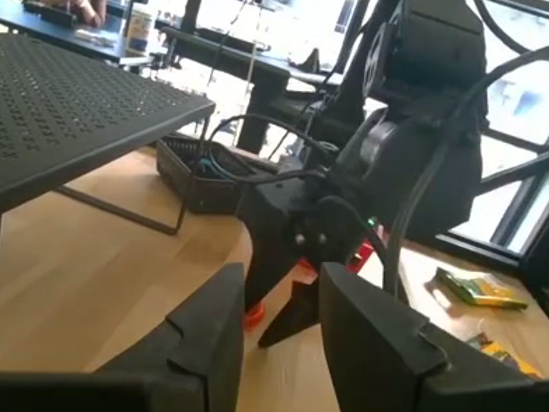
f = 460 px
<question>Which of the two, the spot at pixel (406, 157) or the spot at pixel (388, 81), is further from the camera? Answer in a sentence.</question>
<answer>That's the spot at pixel (388, 81).</answer>
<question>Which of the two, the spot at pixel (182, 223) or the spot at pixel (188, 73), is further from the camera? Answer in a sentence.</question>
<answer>That's the spot at pixel (188, 73).</answer>
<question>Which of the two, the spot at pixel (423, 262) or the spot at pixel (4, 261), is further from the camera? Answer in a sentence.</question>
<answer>That's the spot at pixel (423, 262).</answer>
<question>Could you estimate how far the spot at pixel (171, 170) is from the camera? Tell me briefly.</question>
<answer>About 59.7cm.</answer>
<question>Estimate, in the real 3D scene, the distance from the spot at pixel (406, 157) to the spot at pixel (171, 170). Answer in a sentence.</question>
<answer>I'd say 39.1cm.</answer>
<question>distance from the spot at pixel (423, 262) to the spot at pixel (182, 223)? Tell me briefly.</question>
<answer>Looks like 36.1cm.</answer>
